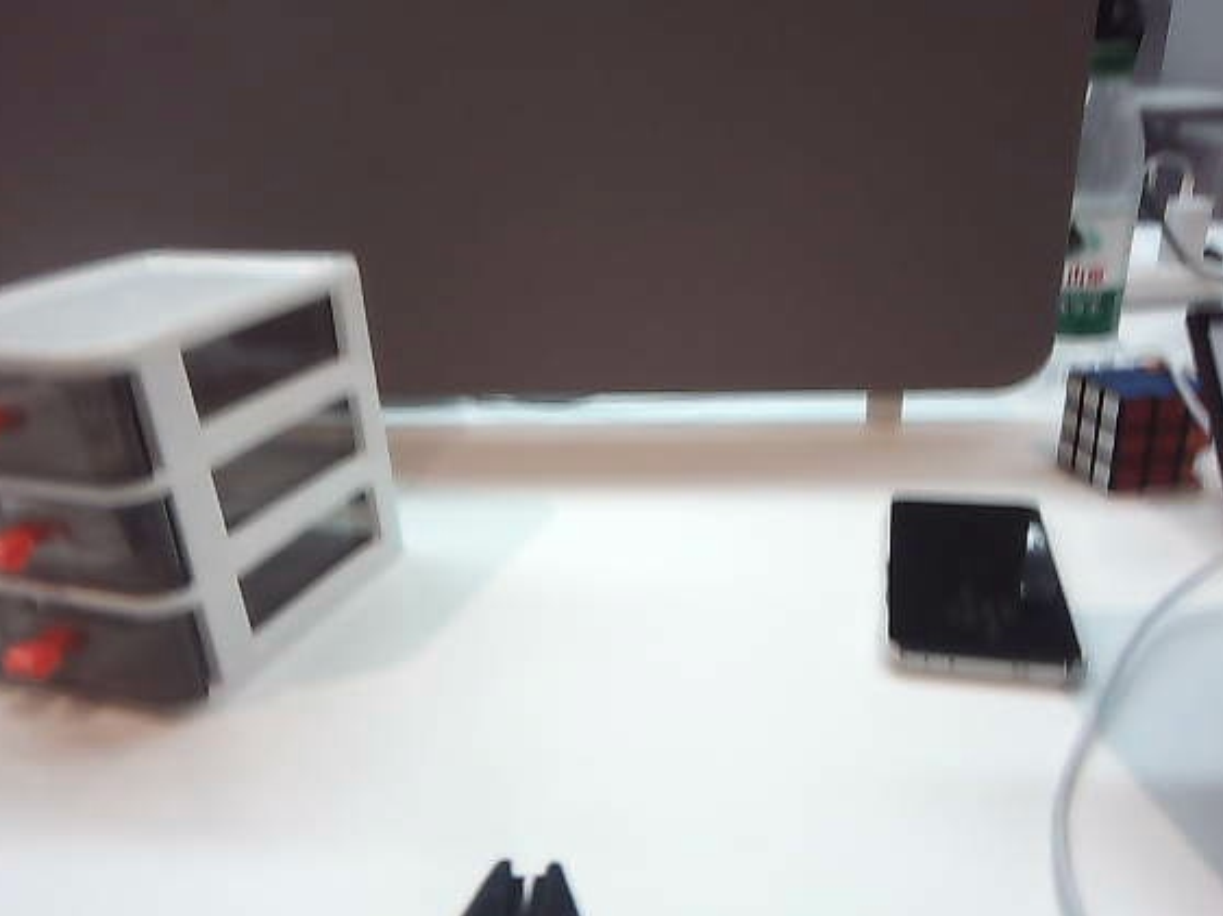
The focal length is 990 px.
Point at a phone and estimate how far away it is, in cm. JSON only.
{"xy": [976, 599], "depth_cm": 44.4}
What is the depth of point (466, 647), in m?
0.450
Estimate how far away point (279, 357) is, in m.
0.432
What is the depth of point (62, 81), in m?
0.616
